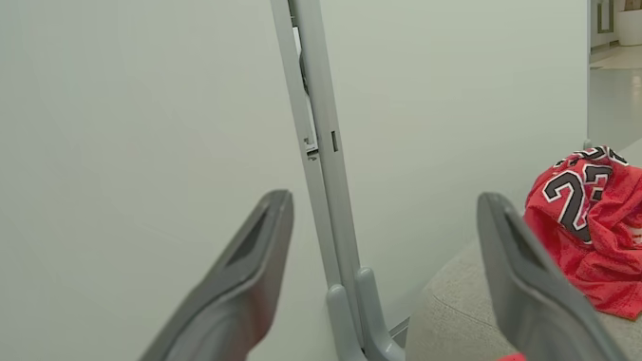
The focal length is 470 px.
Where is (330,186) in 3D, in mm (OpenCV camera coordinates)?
(18, 10, 778)

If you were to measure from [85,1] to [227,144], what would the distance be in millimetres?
233

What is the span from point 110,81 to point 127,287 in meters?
0.250

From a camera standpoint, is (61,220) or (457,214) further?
(457,214)

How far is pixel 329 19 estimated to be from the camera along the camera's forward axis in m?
0.730

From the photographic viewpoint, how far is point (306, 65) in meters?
0.723

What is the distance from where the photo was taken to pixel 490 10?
3.181 feet

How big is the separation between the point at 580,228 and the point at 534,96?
0.777 m

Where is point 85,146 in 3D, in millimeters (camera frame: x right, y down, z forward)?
(-264, -38, 555)

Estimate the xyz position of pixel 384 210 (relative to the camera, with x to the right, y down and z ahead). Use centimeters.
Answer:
(12.0, 5.5, 85.7)

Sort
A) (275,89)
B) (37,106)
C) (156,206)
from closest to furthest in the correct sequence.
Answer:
(37,106) < (156,206) < (275,89)

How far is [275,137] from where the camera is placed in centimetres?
70.1

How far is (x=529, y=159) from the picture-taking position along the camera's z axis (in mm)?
1149

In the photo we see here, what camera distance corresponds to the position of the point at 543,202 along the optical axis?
462mm

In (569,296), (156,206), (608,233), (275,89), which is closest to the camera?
(569,296)

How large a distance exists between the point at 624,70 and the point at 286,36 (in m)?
3.913

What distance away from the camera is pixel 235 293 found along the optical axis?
79mm

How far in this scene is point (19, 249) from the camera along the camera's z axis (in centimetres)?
52.9

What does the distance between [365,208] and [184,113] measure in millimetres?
355

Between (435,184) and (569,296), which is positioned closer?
(569,296)

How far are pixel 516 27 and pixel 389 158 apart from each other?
0.489 m

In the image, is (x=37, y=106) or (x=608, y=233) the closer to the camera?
(x=608, y=233)

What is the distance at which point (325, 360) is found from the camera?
817mm
